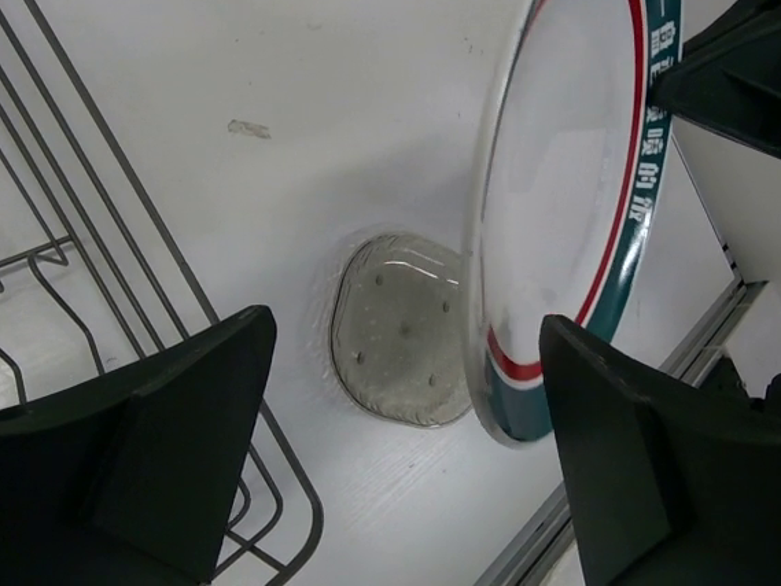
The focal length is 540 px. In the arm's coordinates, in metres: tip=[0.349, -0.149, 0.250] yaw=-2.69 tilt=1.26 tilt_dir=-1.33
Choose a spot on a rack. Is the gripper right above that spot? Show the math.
Rack: pixel (153, 303)
Where the gripper would land: (209, 384)
Error right in the image: about -0.039 m
Error up in the image: about 0.046 m
Image right, in the arm's axes = (cos(yaw), sin(yaw)) = (cos(-2.69), sin(-2.69)) = (-0.900, -0.436)
Image up, in the arm's axes = (-sin(yaw), cos(yaw)) = (0.436, -0.900)
Move = error right * image right + error up * image up = -0.039 * (-0.900, -0.436) + 0.046 * (0.436, -0.900) = (0.055, -0.024) m
Target = tip + move = (0.349, -0.149) + (0.055, -0.024) = (0.404, -0.173) m
Distance to move = sqrt(0.055^2 + (-0.024)^2) = 0.060 m
Lined up (within 0.02 m)? 0.060 >= 0.02, so no
